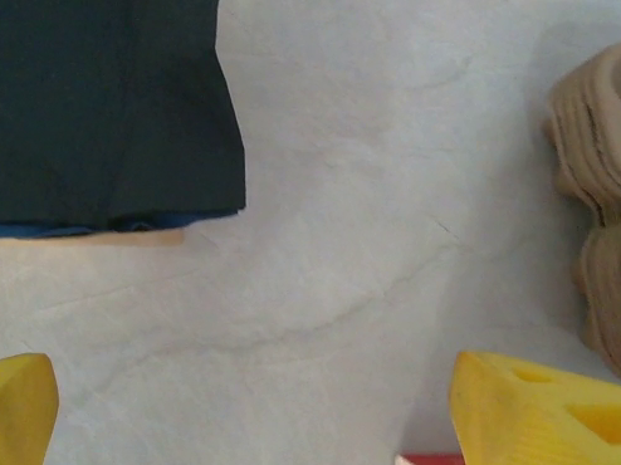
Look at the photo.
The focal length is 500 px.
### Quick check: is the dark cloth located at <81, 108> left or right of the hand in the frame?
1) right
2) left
2

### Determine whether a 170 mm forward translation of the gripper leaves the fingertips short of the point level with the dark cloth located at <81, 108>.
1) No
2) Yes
2

